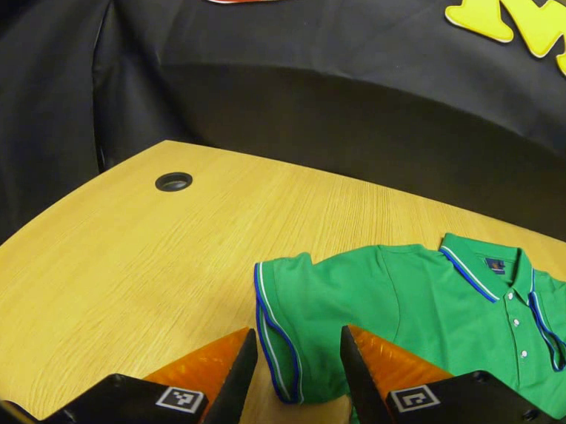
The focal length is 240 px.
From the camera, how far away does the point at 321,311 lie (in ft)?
0.544

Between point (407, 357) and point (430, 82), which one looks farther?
point (430, 82)

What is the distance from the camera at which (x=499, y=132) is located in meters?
0.228

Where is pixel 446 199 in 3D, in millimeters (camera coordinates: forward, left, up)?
(337, -278, 23)

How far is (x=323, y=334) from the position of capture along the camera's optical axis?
15.0 centimetres

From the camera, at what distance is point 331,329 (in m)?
0.153

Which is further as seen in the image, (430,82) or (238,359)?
(430,82)

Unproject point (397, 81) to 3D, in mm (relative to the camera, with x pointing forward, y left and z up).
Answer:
(246, -150, 199)

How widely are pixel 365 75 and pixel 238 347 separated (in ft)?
1.161

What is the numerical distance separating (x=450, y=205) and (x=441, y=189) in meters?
0.042

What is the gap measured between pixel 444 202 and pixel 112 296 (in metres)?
0.473

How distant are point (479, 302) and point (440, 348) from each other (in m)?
0.084

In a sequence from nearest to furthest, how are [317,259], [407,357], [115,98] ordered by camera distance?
[407,357] < [317,259] < [115,98]

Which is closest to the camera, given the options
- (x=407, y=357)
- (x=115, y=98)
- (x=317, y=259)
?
(x=407, y=357)

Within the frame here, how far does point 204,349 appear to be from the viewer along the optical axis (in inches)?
4.21

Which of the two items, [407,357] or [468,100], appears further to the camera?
[468,100]

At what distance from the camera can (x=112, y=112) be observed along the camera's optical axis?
0.404m

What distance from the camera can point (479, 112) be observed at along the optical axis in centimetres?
22.4

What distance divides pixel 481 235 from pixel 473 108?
0.223m

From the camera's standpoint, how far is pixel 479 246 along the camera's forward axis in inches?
9.18

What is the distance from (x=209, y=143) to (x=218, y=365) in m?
0.401

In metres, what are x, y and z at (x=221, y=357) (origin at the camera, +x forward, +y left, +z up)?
(0.096, 0.032, -0.083)

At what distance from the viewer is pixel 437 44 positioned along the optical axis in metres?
0.187
